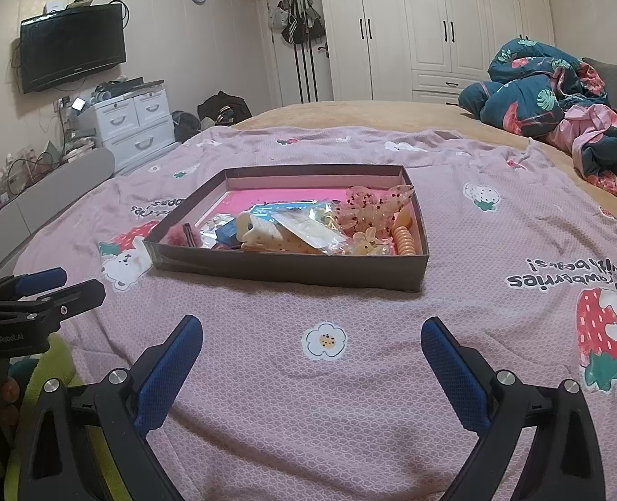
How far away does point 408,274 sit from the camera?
22.4 cm

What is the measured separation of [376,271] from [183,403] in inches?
7.30

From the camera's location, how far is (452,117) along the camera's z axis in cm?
101.2

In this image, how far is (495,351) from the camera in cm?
15.4

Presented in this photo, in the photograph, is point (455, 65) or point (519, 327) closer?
point (519, 327)

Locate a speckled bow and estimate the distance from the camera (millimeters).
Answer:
(376, 207), 275 millimeters

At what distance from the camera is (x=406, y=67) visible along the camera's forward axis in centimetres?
202.8

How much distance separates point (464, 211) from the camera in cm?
31.3

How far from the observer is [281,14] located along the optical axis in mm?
2346

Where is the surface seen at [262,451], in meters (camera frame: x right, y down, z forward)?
(-0.026, 0.114, 0.121)

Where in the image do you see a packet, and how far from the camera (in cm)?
(309, 229), 25.0 cm

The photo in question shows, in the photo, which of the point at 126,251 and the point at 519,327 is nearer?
the point at 519,327

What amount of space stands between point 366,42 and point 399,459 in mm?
2868

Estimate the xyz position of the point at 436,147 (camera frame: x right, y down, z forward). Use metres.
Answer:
(0.288, -0.231, 0.534)

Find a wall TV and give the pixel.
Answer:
(72, 45)

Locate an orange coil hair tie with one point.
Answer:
(404,240)

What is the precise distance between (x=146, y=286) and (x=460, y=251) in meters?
0.347

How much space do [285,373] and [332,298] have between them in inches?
3.18

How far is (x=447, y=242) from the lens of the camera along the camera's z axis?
0.275 metres

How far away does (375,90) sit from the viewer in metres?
2.280
